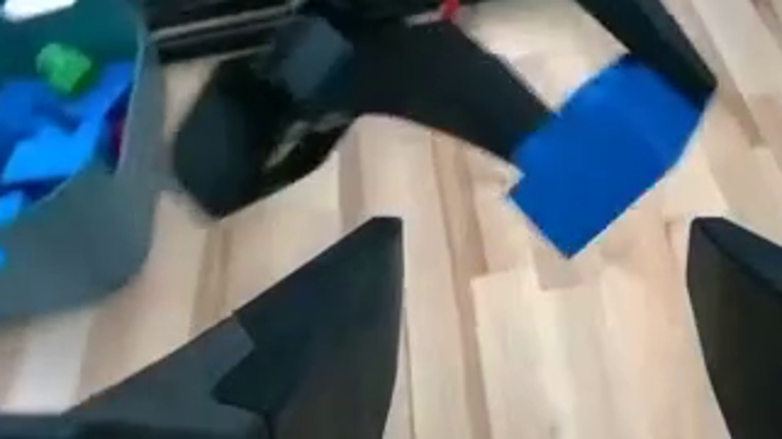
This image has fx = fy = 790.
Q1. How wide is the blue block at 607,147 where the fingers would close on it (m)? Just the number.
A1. 0.023

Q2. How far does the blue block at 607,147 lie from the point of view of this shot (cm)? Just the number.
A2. 15.7

